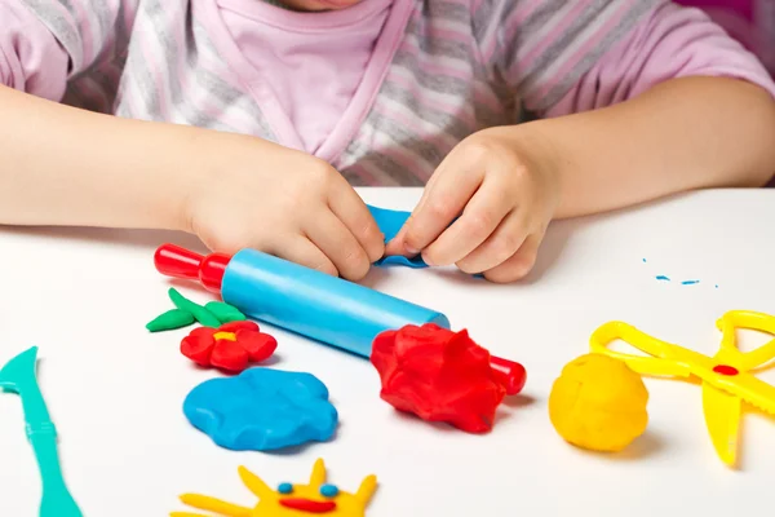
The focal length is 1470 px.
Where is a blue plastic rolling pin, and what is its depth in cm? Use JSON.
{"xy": [296, 296], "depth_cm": 67.3}
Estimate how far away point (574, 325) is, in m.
0.69
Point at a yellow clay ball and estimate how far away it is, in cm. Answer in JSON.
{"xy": [598, 403], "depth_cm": 56.9}
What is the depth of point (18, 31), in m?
0.89
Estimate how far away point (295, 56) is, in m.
0.97
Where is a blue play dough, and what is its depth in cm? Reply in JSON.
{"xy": [262, 410], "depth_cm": 58.5}
